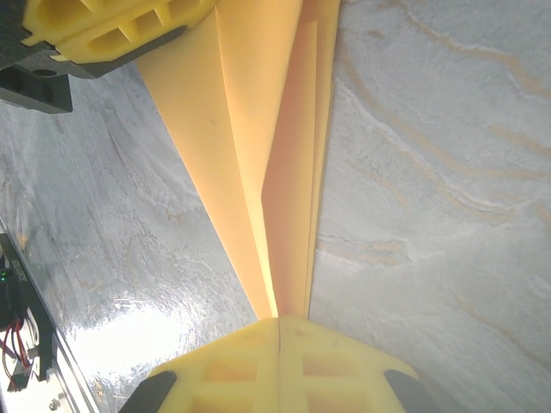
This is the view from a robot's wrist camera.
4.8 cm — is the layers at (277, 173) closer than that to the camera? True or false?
False.

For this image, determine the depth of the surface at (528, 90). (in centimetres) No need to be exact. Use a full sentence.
From the lens, the surface at (528, 90) is about 5 cm away.

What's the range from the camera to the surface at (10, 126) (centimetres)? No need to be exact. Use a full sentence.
Relative to the camera, the surface at (10, 126) sits at a depth of 33 cm.

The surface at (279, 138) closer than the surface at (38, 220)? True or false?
True.

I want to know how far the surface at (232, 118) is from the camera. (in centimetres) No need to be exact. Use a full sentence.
The surface at (232, 118) appears at a camera distance of 10 cm.

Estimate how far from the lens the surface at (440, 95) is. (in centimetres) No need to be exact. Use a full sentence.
The camera sees the surface at (440, 95) at a depth of 6 cm.

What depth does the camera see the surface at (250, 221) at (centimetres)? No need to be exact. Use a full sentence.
The range from the camera to the surface at (250, 221) is 10 cm.

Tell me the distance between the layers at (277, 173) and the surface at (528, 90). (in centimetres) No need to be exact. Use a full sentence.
The surface at (528, 90) lies at a distance from the layers at (277, 173) of about 6 cm.

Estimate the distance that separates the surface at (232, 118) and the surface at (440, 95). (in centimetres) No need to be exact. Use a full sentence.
Taking depth into account, the surface at (232, 118) and the surface at (440, 95) are 6 cm apart.

